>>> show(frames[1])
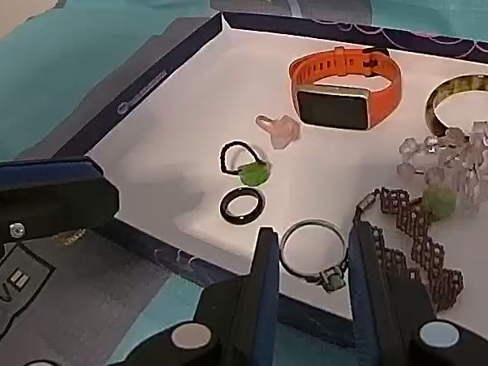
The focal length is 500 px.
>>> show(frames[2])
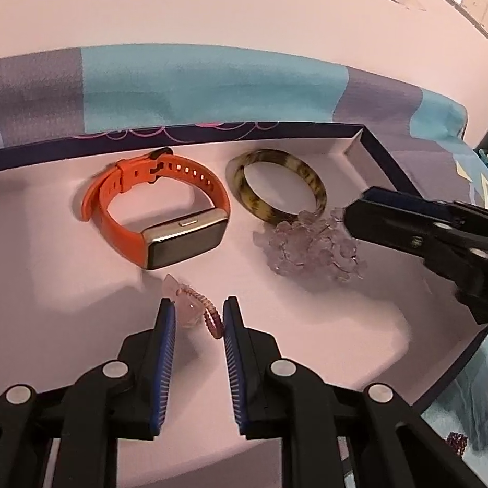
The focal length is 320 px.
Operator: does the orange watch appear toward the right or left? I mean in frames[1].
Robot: Right.
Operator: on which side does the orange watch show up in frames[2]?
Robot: Left.
